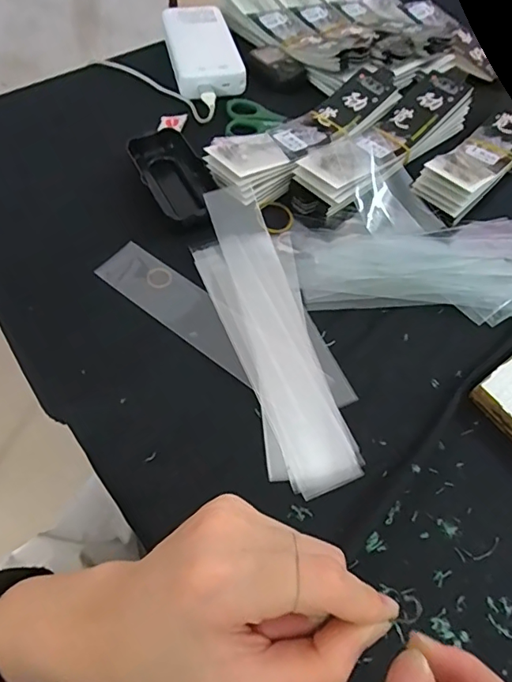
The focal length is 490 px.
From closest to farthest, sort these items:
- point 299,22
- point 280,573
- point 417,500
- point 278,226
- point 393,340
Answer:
point 280,573, point 417,500, point 393,340, point 278,226, point 299,22

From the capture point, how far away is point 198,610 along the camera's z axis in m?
0.151

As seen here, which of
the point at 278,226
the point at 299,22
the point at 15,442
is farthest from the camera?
the point at 15,442

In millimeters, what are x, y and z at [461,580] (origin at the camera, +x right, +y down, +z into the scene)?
(117, 137, 280)

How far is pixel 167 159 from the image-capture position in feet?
1.468

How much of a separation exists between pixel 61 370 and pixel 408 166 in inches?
14.60

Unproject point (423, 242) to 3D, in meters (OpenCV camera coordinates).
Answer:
(0.139, -0.082, 0.409)

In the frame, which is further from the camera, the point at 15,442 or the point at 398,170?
the point at 15,442

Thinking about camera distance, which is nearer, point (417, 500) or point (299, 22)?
point (417, 500)

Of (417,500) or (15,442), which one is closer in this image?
(417,500)

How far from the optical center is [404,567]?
28.3 centimetres

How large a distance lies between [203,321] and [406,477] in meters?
0.174

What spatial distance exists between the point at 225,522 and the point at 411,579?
165 mm

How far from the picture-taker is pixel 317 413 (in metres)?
0.325

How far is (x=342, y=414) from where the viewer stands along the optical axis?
0.328 meters

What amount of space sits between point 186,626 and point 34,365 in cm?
32.7

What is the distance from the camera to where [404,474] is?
0.983ft

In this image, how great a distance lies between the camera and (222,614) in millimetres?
150

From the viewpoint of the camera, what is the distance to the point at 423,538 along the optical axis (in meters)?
0.292

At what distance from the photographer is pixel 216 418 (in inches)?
17.24

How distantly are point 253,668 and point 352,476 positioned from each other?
157 millimetres

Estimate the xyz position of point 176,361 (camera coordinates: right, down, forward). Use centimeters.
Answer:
(-7.1, 1.9, 44.0)

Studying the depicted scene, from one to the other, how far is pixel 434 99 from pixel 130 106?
0.298 m
